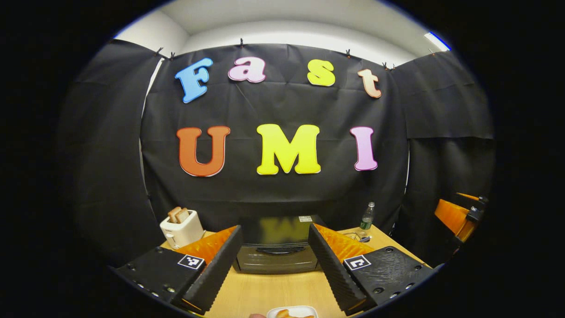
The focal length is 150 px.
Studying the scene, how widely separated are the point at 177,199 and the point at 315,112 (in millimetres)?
952

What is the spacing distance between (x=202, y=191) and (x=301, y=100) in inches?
30.54

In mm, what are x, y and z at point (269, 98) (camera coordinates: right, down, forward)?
(-69, -375, 753)

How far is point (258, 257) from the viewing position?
0.330 metres

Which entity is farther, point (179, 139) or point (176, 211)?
point (179, 139)

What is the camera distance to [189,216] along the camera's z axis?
50.0 cm

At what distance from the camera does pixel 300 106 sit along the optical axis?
2.558ft

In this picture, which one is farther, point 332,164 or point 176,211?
point 332,164

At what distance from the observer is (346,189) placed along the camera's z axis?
2.462 ft

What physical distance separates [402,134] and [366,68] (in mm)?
585

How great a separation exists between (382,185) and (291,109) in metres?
0.754

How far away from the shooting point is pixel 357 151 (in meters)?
0.770

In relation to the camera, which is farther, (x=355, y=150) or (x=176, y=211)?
(x=355, y=150)

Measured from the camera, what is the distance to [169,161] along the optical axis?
0.628m

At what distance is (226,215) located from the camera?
0.684 m

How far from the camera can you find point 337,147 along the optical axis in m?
0.777

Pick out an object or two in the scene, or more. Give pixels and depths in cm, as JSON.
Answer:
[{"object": "closed black electric oven", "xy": [276, 252], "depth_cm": 32.3}]

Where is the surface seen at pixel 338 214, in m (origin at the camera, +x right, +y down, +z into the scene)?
(0.321, 0.351, 0.745)
